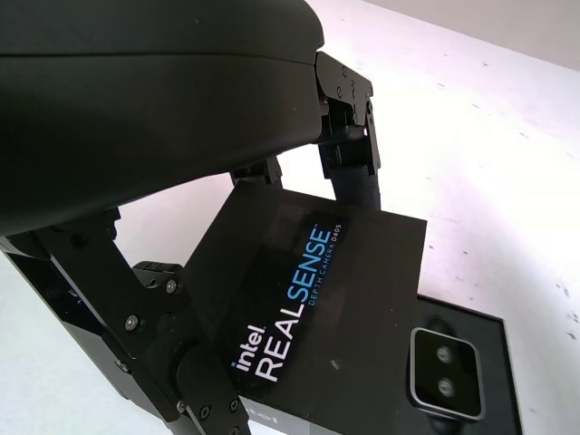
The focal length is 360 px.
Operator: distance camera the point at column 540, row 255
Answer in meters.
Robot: roughly 0.331 meters
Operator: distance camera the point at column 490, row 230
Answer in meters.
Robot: roughly 0.334 meters
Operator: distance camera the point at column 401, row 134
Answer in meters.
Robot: roughly 0.363 meters
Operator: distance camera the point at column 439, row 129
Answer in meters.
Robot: roughly 0.377 meters
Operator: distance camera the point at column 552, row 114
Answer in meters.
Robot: roughly 0.416 meters
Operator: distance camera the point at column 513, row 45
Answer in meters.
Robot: roughly 0.466 meters
